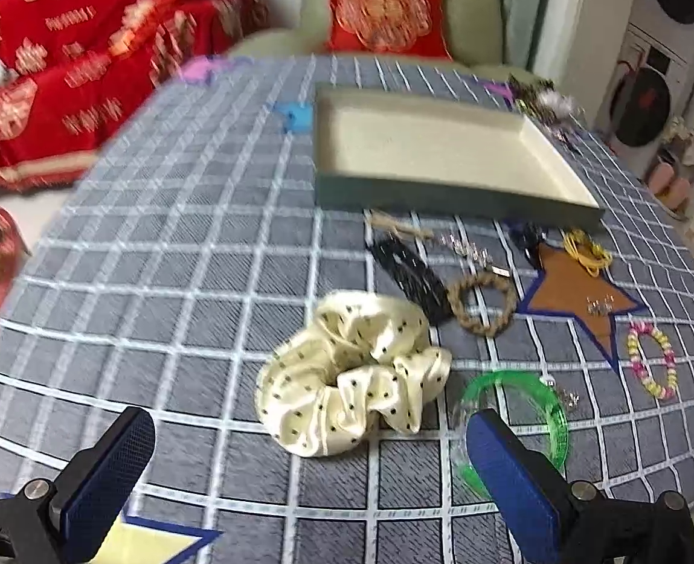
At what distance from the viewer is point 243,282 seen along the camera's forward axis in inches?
9.52

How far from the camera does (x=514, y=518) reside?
2.80 inches

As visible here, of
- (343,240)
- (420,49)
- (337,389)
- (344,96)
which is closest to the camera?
(337,389)

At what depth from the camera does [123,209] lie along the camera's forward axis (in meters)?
0.282

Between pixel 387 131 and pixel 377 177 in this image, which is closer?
pixel 377 177

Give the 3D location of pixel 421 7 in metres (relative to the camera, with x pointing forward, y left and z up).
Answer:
(0.993, -0.278, 0.926)

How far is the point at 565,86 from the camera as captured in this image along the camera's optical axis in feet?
3.680

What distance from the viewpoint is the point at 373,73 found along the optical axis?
0.562 m

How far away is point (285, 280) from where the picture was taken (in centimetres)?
24.6

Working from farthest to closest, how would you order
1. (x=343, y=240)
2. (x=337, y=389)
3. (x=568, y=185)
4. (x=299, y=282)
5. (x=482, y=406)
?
(x=568, y=185), (x=343, y=240), (x=299, y=282), (x=482, y=406), (x=337, y=389)

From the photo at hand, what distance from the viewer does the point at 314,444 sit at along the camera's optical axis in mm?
163

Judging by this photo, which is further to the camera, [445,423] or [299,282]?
[299,282]

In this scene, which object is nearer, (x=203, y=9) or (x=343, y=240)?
(x=343, y=240)

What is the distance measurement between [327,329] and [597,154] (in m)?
0.580

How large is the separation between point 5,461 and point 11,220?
2.345ft

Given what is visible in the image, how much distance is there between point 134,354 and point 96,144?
122.2cm

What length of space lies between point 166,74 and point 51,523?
3.868 feet

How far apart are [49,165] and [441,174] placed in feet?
4.675

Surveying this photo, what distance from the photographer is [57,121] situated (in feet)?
3.031

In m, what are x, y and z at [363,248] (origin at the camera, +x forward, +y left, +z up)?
(0.273, -0.013, 0.025)

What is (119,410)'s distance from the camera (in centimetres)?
17.1

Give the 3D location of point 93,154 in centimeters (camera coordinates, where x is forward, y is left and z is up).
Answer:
(103.8, 87.5, 47.1)

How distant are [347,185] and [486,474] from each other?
0.234 metres
